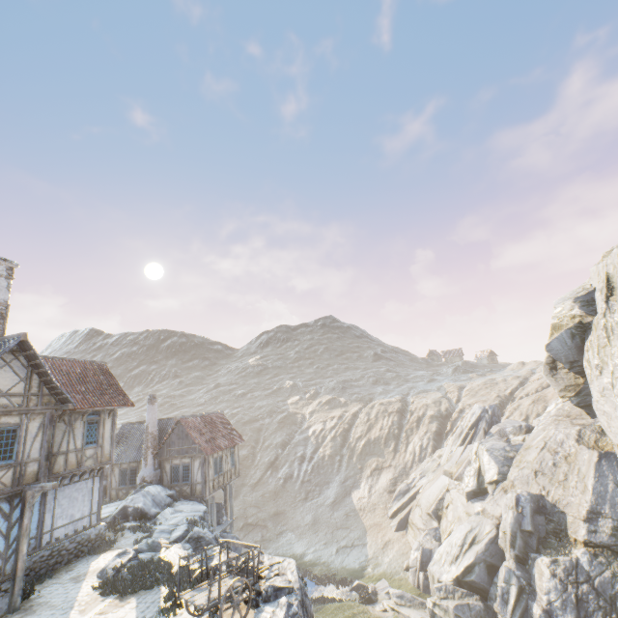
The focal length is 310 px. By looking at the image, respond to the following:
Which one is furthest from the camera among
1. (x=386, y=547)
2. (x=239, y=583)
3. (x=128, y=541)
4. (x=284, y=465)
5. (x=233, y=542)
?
(x=284, y=465)

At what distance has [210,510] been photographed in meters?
26.6

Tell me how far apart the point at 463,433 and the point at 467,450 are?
3.32 m

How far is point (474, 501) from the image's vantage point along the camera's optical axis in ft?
86.4

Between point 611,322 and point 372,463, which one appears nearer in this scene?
point 611,322

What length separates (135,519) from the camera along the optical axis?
19.2 m

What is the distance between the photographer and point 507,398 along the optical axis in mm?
49688

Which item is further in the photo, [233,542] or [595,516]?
[595,516]

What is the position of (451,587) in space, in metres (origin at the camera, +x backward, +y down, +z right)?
(-19.77, 17.82, 9.11)

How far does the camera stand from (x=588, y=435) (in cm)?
2091

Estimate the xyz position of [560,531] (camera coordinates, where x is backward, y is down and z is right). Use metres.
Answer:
(-18.69, 13.46, 15.21)

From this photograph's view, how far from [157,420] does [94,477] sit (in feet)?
38.9

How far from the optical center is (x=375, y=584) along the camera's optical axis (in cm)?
2602

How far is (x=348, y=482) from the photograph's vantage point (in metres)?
43.6

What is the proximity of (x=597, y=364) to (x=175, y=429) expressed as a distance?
29548 millimetres

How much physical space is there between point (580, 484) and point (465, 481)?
34.0 feet

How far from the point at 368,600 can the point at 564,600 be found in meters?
13.9

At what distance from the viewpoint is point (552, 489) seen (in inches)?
812

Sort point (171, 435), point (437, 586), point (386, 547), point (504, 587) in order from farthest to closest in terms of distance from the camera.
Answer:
point (386, 547)
point (171, 435)
point (437, 586)
point (504, 587)

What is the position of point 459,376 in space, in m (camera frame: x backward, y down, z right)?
(-76.50, 16.61, 37.17)

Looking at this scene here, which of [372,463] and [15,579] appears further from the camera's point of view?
[372,463]

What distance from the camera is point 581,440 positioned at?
2108 centimetres

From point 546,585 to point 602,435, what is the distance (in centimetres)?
977
